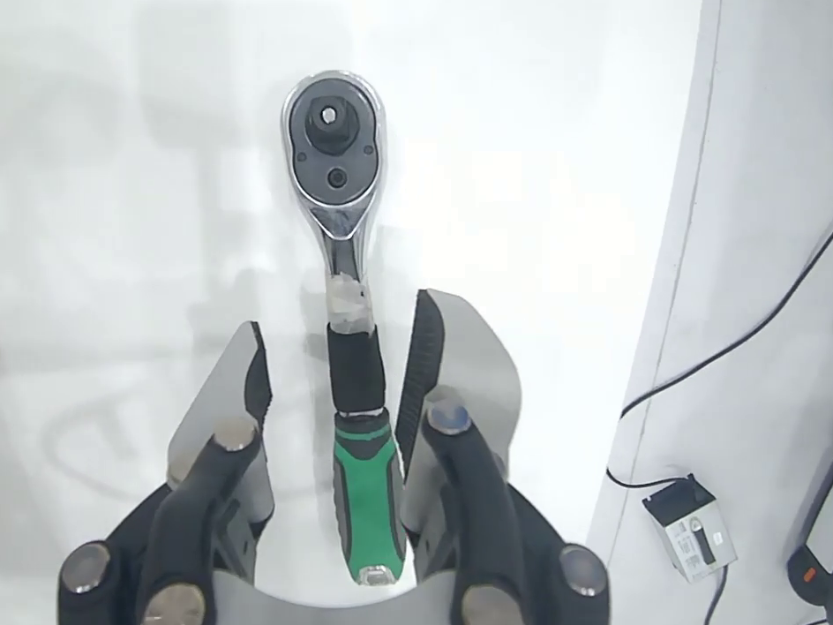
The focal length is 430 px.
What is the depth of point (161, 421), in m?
0.186
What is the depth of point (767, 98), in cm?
67.9
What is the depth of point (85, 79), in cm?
13.9
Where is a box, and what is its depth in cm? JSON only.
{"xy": [689, 524], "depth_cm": 87.8}
